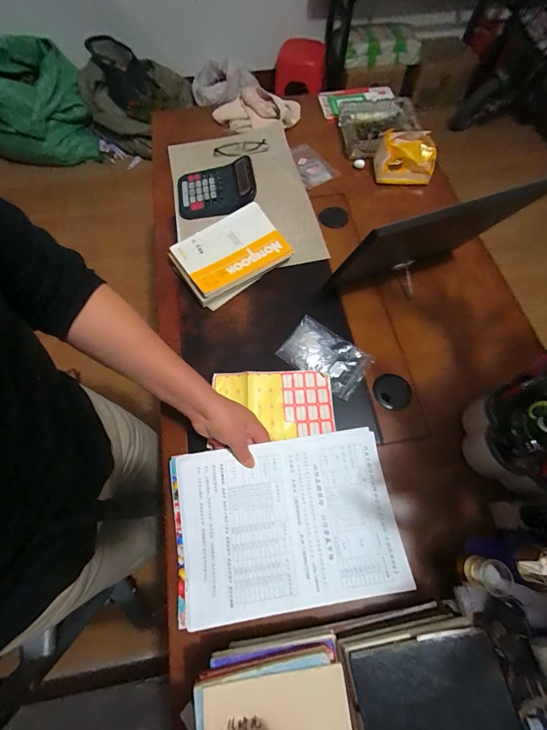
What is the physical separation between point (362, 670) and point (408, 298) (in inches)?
22.01

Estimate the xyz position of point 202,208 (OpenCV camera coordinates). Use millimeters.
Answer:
(-156, -343, 704)

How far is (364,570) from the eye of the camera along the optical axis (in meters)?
0.432

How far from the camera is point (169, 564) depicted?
0.451m

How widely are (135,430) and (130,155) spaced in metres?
1.725

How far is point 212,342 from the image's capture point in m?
0.600

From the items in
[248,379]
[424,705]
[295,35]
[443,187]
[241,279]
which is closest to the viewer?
[424,705]

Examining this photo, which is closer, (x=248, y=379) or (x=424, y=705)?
(x=424, y=705)

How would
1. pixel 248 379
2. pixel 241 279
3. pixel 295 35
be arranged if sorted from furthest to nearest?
1. pixel 295 35
2. pixel 241 279
3. pixel 248 379

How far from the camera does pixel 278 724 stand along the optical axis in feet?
1.017

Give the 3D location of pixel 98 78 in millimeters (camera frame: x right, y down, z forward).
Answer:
(-829, -1355, 1525)

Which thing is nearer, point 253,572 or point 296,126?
point 253,572

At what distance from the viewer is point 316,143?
78.5cm

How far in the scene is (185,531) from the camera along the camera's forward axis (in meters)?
0.451

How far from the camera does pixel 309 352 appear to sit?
22.73 inches

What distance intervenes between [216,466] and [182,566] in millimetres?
136

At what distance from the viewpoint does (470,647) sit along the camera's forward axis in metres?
0.321

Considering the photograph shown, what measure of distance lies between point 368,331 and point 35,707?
1.164 metres

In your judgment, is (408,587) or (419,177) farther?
(419,177)

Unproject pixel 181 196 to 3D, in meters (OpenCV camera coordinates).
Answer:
(-0.206, -0.377, 0.722)

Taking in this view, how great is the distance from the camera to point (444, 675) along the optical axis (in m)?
0.314

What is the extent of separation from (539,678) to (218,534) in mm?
379

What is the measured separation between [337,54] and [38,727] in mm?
2787
